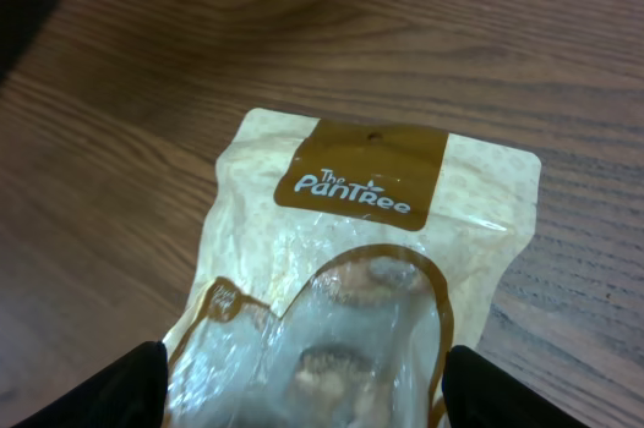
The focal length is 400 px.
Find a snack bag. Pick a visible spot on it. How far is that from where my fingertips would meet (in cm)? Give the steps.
Where the fingertips would meet: pixel (307, 363), depth: about 9.5 cm
Snack bag: pixel (370, 224), depth: about 16.7 cm
Forward = object depth - fingertip depth = 16.7 - 9.5 = 7.2 cm
Right of the fingertips: about 2.6 cm
Down from the fingertips: about -3.2 cm
Straight-line distance = sqrt(forward^2 + right^2 + down^2) = sqrt(7.2^2 + 2.6^2 + (-3.2)^2) = 8.3 cm
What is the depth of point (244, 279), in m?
0.187
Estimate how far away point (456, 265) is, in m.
0.164
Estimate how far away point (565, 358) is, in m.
0.161
